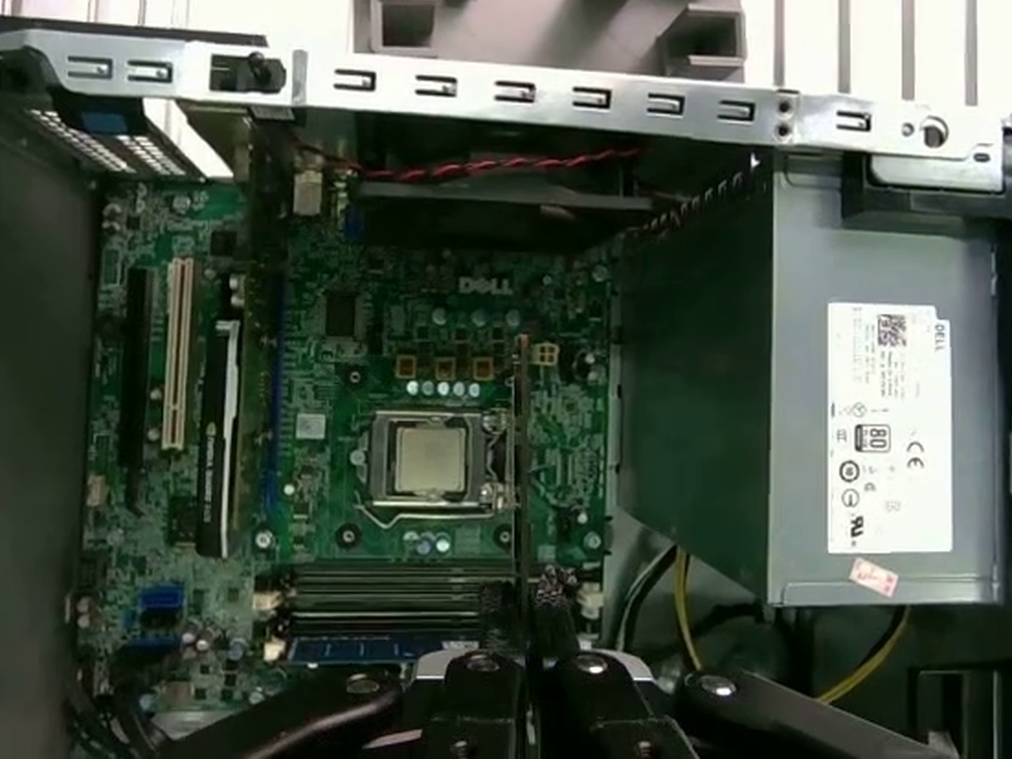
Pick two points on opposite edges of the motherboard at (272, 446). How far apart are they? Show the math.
Actual size ≈ 24.4 cm
Edges: (89, 436), (606, 466)
Size in the image = √((606 - 89)² + (466 - 436)²) = 518 px
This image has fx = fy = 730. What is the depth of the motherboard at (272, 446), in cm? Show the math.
Depth = focal length × actual size / size in the image = 730 × 24.4 / 518 = 34.4 cm
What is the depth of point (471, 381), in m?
0.35
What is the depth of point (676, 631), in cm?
37.0
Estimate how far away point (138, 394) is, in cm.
32.9
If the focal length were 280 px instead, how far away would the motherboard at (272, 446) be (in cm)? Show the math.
Depth = focal length × actual size / size in the image = 280 × 24.4 / 518 = 13.2 cm
